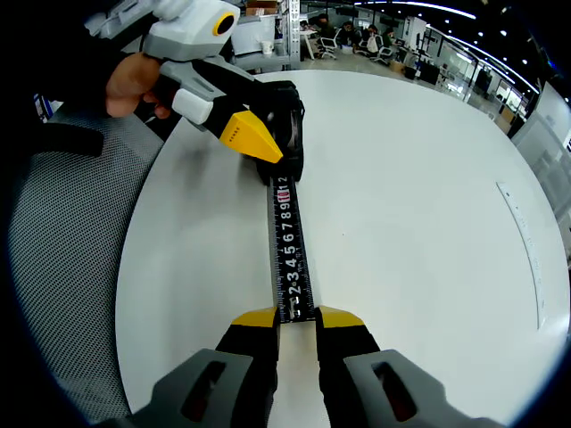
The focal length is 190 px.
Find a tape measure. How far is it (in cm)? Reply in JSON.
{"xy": [290, 272], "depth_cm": 12.8}
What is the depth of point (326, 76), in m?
0.371
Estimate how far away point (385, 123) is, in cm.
24.9
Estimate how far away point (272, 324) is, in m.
0.084
